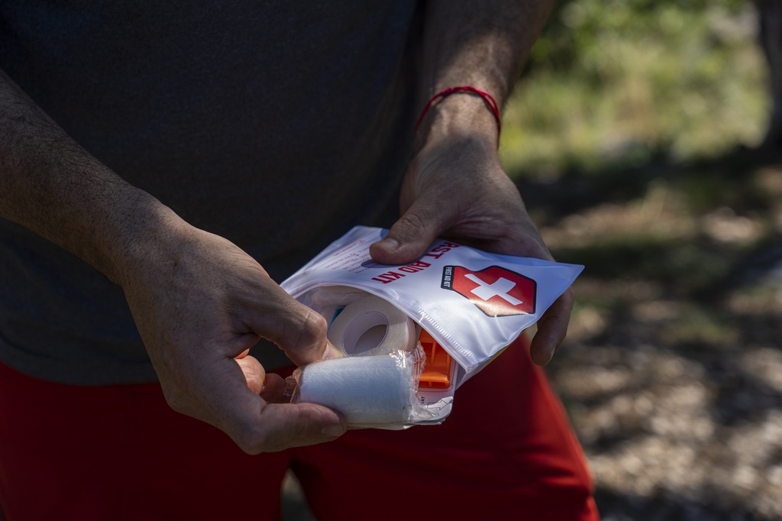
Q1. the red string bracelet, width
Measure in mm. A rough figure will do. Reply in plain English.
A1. About 56 millimetres across.

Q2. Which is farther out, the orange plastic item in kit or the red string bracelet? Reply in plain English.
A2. It's the red string bracelet.

